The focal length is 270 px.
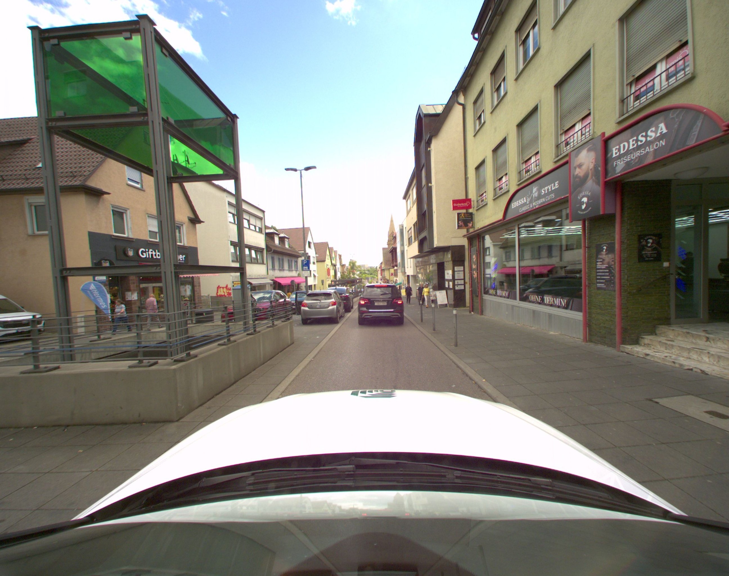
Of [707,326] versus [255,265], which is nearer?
[707,326]

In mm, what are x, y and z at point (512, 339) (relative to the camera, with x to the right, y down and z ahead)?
(3602, 1314, 6878)

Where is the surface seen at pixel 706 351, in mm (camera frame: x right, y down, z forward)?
(4985, 960, 4039)

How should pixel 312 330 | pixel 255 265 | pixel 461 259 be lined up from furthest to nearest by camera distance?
pixel 255 265 > pixel 461 259 > pixel 312 330

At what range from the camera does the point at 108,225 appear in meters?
12.8

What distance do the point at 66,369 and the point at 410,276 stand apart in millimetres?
32898

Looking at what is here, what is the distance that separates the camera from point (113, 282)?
13.9 metres

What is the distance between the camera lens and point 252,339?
16.9ft

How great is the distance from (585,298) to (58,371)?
874cm

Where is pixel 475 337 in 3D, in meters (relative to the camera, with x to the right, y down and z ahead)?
(2.89, 1.38, 7.42)

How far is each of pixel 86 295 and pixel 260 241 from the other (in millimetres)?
18814

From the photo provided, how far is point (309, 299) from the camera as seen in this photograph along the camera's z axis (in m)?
11.7

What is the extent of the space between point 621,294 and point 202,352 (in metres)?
7.33

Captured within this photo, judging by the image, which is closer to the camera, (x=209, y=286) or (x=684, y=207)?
(x=684, y=207)

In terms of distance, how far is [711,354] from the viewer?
13.0 feet

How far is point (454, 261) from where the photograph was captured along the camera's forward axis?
16076 mm

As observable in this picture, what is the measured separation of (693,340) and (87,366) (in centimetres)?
874

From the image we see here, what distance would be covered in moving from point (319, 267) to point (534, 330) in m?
62.6

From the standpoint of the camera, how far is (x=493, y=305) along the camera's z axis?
10.8 metres

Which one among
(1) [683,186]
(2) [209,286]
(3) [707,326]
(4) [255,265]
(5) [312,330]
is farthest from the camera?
(4) [255,265]

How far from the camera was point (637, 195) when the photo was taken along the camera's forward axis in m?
4.98

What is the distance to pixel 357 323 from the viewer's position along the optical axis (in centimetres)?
1177

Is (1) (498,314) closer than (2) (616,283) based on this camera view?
No
